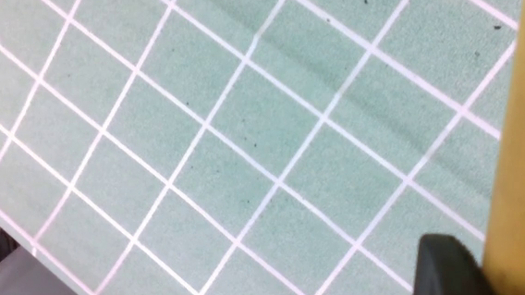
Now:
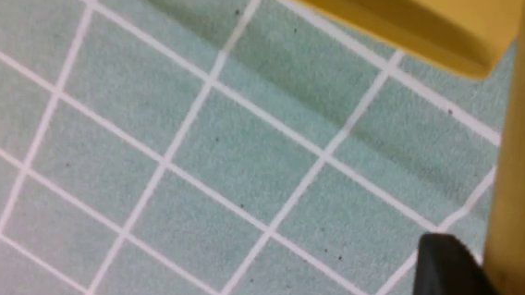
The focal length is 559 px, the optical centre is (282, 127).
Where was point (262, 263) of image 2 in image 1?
[198, 152]
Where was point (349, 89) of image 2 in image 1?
[262, 6]
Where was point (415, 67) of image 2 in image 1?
out of view
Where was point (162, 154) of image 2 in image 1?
[134, 64]
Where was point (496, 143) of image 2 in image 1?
[358, 43]
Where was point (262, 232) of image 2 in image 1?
[199, 125]
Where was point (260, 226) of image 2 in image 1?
[198, 120]
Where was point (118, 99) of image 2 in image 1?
[109, 21]
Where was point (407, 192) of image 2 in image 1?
[300, 86]
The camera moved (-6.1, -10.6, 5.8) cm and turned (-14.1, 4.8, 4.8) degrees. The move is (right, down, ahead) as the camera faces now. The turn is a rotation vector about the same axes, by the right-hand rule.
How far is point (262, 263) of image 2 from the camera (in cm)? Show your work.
In image 1: (198, 152)
Lens distortion: small
Corrected for the turn = (198, 152) rotated by (14.1, -4.8, -4.8) degrees = (144, 22)
Disparity in y = 22 - 263 = -241 px
Pixels from centre = 22 - 127 = -105 px
Depth = (focal length · move down - pixels from centre · move ahead) / disparity = (559 · (-10.6) - (-105) · 5.8) / (-241) = (-5925.4 - (-609)) / (-241) = -5316.4 / (-241) = 22.1 cm
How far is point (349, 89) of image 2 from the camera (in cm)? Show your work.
In image 1: (262, 6)
Lens distortion: small
Corrected for the turn = (262, 6) rotated by (14.1, -4.8, -4.8) degrees = (193, -146)
Disparity in y = -146 - 89 = -235 px
Pixels from centre = -146 - 127 = -273 px
Depth = (focal length · move down - pixels from centre · move ahead) / disparity = (559 · (-10.6) - (-273) · 5.8) / (-235) = (-5925.4 - (-1583.4)) / (-235) = -4342 / (-235) = 18.5 cm
